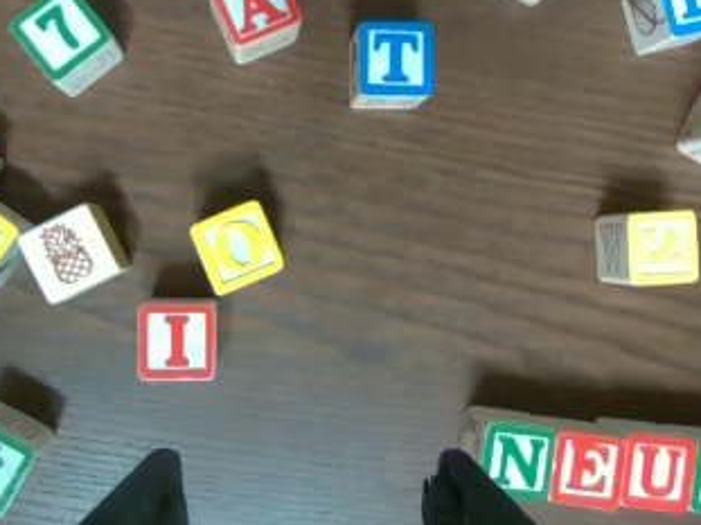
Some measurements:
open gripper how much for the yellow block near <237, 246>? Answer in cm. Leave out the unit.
2.8
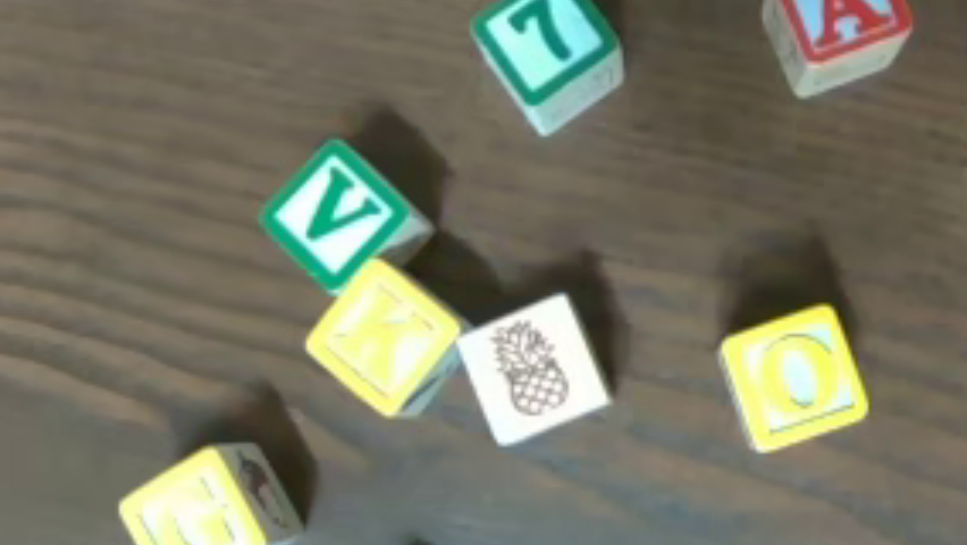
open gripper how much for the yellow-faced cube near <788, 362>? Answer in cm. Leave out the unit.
3.1
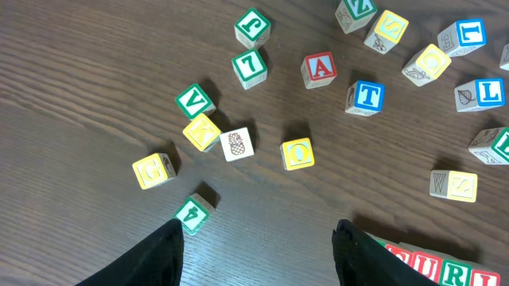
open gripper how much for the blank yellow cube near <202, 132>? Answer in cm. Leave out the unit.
3.4
